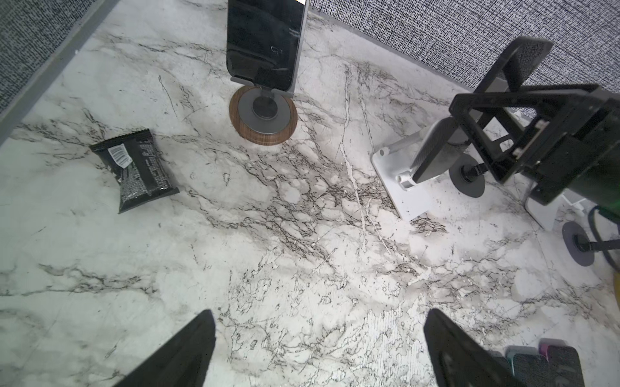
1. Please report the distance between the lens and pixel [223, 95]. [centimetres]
approximately 30.1 centimetres
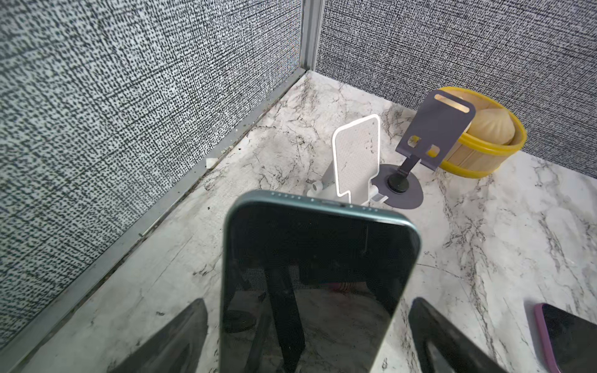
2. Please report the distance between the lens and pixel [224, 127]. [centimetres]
approximately 35.8 centimetres
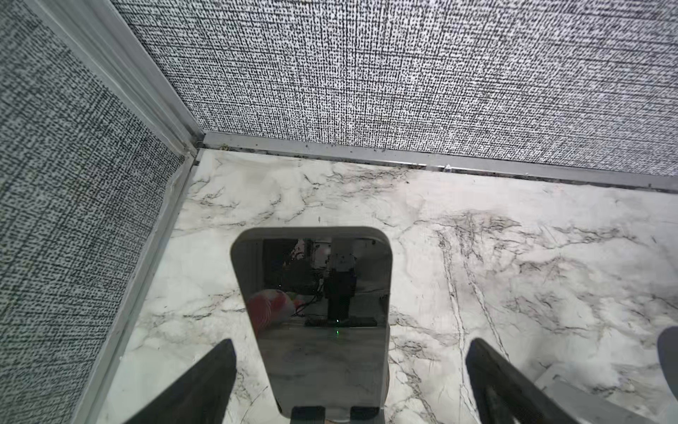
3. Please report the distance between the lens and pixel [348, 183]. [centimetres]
approximately 32.0 centimetres
